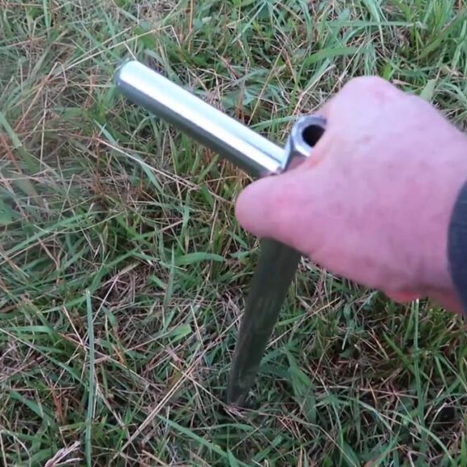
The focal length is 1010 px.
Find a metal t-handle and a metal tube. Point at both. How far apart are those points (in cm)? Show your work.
Metal t-handle: at (255, 165), depth ~ 55.8 cm
Metal tube: at (199, 121), depth ~ 56.4 cm
Gap across the image ~ 4.0 cm
Depth gap = 56.4 - 55.8 = 0.6 cm
Distance = sqrt(gap across the image**2 + depth gap**2) = sqrt(4.0**2 + 0.6**2) = 4.0 cm
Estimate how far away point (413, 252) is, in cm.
51.9
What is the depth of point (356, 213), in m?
0.52
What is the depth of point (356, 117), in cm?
54.2
